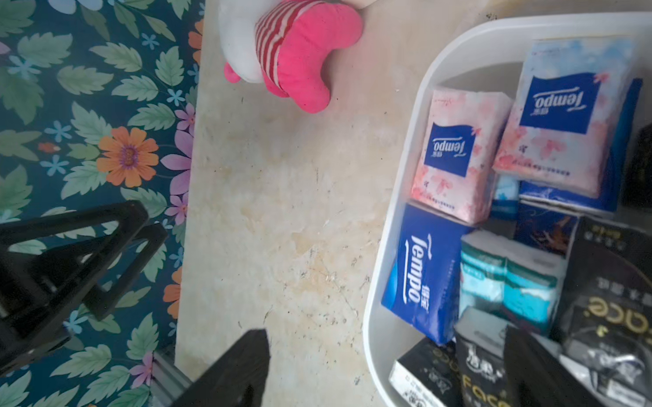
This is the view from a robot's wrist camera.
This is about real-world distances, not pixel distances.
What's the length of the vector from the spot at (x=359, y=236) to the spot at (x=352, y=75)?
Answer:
16.3 cm
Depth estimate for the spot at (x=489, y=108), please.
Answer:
15.6 cm
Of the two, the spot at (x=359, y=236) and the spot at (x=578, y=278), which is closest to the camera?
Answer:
The spot at (x=578, y=278)
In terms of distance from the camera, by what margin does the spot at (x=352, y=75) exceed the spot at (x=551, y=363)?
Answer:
24.3 cm
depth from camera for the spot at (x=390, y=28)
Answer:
27.9 cm
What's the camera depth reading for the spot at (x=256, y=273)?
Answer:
43.0 cm
